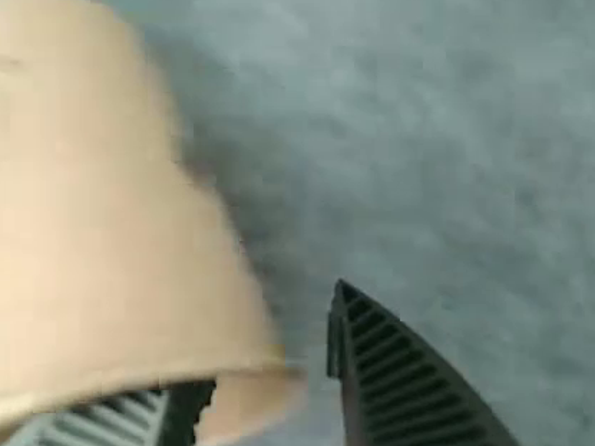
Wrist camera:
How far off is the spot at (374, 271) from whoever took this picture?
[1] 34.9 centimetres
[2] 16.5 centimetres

[2]

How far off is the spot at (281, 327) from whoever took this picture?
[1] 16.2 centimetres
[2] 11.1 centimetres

[1]

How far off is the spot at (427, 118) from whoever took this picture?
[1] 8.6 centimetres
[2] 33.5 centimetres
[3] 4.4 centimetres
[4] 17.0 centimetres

[4]

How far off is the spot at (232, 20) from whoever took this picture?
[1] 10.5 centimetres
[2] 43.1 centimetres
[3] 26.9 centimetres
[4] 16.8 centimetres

[4]

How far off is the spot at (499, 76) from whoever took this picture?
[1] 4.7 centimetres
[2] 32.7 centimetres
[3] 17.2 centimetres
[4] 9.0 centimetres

[3]

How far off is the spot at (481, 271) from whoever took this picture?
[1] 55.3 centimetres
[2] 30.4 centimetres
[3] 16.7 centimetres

[3]

